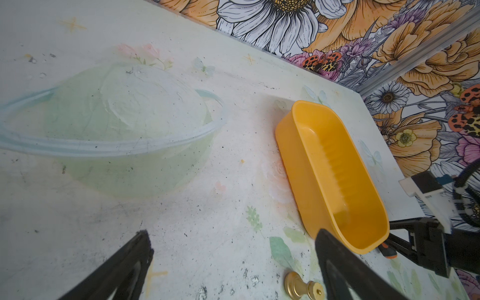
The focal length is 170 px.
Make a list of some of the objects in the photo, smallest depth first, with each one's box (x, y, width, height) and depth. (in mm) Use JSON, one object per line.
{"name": "brass knob", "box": [284, 272, 40, 28], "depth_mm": 223}
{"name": "yellow plastic bin", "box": [276, 101, 114, 153], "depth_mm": 368}

